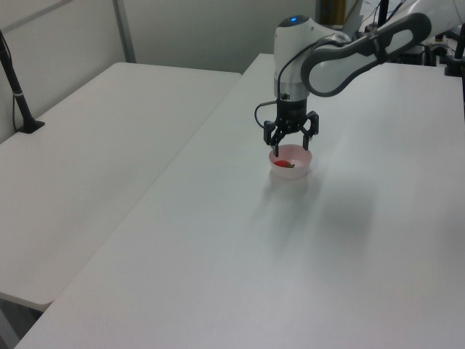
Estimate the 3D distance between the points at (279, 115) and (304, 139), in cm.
12.1
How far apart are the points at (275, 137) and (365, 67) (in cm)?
33.2
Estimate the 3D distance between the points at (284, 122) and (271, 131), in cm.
3.9
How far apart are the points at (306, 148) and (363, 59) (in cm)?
35.2
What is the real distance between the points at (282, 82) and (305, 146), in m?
0.22
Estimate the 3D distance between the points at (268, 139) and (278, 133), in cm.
3.3
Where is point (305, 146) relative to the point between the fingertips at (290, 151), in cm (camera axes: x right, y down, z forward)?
3.8, -1.3, -0.3
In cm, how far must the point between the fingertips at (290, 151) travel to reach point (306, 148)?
4.1
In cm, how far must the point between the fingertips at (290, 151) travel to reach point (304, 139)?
4.7
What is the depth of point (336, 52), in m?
0.88
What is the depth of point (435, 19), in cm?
83.2
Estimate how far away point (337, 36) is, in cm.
95.6
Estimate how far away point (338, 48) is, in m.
0.89
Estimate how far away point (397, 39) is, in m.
0.84
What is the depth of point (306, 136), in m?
1.15
